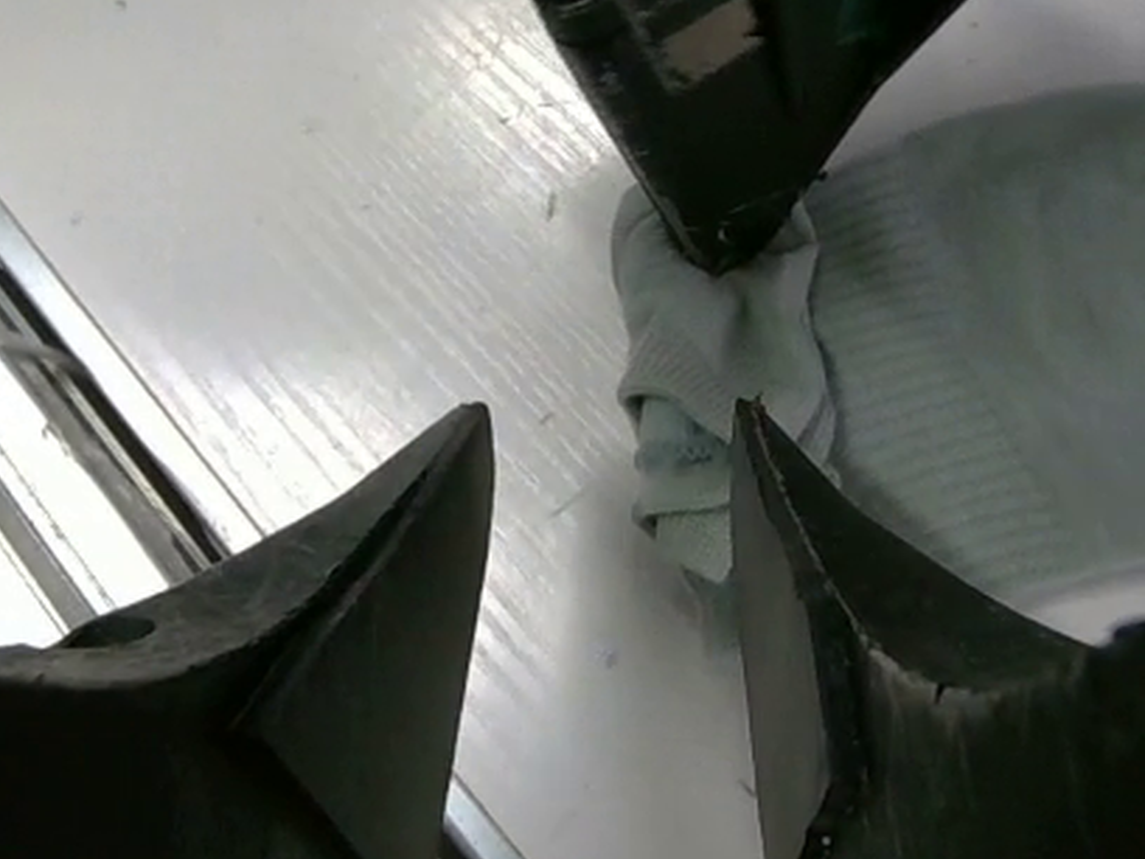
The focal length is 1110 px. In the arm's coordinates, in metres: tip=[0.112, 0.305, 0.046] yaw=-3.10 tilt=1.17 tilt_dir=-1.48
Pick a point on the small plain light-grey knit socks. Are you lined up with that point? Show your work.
Small plain light-grey knit socks: at (1073, 335)
Going straight down, the gripper lands at: (639, 471)
Gap right in the image ≈ 0.072 m
Gap up in the image ≈ 0.022 m
Image right, in the arm's axes = (cos(yaw), sin(yaw)) = (cos(-3.10), sin(-3.10)) = (-0.999, -0.042)
Image up, in the arm's axes = (-sin(yaw), cos(yaw)) = (0.042, -0.999)
Move = gap right * image right + gap up * image up = 0.072 * (-0.999, -0.042) + 0.022 * (0.042, -0.999) = (-0.071, -0.025) m
New position = tip + move = (0.112, 0.305) + (-0.071, -0.025) = (0.041, 0.280) m
Distance to move = sqrt((-0.071)^2 + (-0.025)^2) = 0.075 m
Lined up (within 0.02 m)? 0.075 >= 0.02, so no
